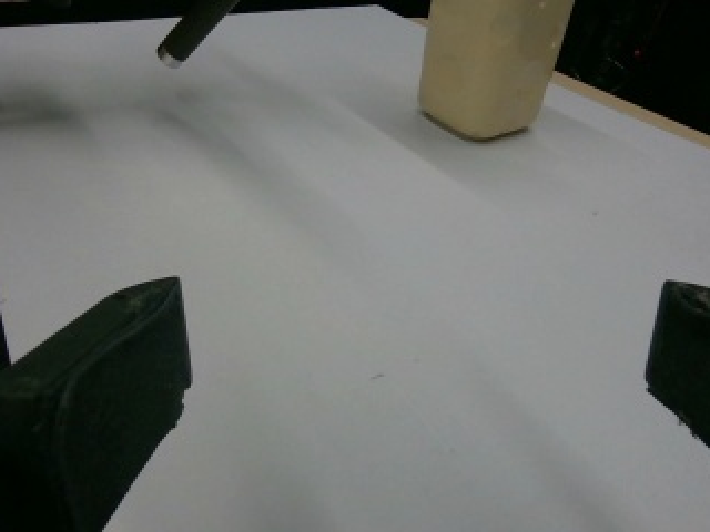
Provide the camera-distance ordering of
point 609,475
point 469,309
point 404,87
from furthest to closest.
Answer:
point 404,87, point 469,309, point 609,475

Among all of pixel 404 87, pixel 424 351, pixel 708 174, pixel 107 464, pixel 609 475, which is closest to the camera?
pixel 107 464

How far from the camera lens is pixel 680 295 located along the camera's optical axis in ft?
0.26

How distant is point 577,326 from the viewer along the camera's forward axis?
22.4cm

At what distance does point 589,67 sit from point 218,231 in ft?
6.24

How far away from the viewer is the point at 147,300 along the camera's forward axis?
0.263 ft

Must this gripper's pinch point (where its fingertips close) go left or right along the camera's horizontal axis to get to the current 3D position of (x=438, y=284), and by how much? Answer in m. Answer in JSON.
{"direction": "right", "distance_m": 0.028}

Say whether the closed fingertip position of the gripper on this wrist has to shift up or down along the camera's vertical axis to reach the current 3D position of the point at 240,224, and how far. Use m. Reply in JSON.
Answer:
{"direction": "up", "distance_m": 0.031}

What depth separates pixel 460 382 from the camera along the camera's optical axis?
0.20 metres

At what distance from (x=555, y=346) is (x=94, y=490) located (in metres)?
0.20

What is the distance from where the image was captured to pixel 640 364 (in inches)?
8.19

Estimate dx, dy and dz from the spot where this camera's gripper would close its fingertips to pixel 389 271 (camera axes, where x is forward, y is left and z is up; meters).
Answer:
(0.135, -0.004, 0.006)

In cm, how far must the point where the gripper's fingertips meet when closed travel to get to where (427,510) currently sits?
8.6

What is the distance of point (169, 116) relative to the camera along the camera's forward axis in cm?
36.5

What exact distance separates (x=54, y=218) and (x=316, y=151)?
0.536ft

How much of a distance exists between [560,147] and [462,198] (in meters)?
0.13

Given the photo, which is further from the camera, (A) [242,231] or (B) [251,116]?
(B) [251,116]

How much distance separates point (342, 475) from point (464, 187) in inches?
8.28

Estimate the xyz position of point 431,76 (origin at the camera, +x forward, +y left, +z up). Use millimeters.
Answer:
(371, -60, 147)

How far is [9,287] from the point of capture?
22.2cm

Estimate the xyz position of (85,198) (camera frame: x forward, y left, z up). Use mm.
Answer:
(278, 152, 38)

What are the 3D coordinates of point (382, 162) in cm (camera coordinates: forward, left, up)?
(33.3, -2.0, 7.1)

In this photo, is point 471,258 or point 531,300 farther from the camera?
point 471,258

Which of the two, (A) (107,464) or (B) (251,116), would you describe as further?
(B) (251,116)

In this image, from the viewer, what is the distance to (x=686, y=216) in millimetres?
307

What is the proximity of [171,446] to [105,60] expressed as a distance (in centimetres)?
40.1

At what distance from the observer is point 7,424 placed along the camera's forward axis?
2.20 inches
